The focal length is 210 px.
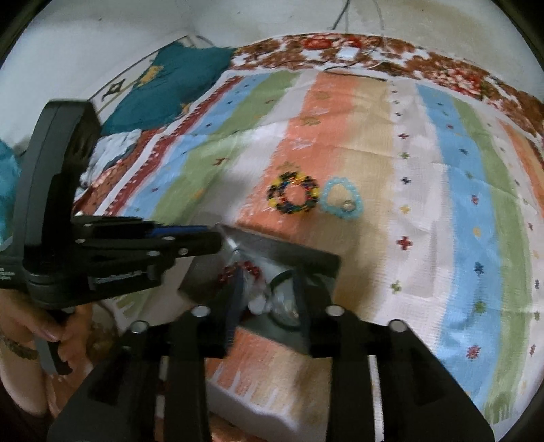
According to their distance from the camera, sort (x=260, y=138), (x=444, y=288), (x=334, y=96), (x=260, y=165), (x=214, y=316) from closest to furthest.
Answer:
(x=214, y=316), (x=444, y=288), (x=260, y=165), (x=260, y=138), (x=334, y=96)

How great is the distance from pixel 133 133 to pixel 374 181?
2.465 ft

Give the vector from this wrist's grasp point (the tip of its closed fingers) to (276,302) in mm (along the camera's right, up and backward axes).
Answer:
(5, -55, -101)

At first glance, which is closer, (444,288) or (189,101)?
(444,288)

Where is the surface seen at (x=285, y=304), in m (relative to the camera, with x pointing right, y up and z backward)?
(0.016, -0.093, -0.226)

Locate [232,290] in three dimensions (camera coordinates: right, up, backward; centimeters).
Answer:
(-1.9, -3.3, -9.6)

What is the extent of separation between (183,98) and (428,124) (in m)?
0.713

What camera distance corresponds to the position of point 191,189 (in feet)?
1.194

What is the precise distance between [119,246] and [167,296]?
0.193m

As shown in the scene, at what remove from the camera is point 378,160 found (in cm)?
30.6

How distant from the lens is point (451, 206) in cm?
22.9

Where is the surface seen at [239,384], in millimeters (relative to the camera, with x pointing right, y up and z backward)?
(-35, -175, -175)

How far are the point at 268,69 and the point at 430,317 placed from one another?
0.848 m

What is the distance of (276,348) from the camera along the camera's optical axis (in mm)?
198

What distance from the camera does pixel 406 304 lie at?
185 millimetres

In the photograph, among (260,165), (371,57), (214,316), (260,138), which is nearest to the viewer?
(214,316)

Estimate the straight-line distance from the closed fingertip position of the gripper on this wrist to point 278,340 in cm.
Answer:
12.0

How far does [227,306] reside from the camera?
3.28 inches

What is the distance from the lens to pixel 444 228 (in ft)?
0.715

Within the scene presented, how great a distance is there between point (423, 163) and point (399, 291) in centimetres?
22.7

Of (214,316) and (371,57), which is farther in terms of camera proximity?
(371,57)

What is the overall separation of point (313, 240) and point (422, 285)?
151 millimetres

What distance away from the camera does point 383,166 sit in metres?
0.299

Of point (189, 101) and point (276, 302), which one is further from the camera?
point (189, 101)

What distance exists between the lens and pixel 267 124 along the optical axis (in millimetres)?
414

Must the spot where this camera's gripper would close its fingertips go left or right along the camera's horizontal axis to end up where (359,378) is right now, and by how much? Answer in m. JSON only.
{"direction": "right", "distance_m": 0.024}

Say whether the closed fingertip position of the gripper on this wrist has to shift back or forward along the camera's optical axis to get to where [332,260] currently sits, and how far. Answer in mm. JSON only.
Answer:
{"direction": "forward", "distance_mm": 55}
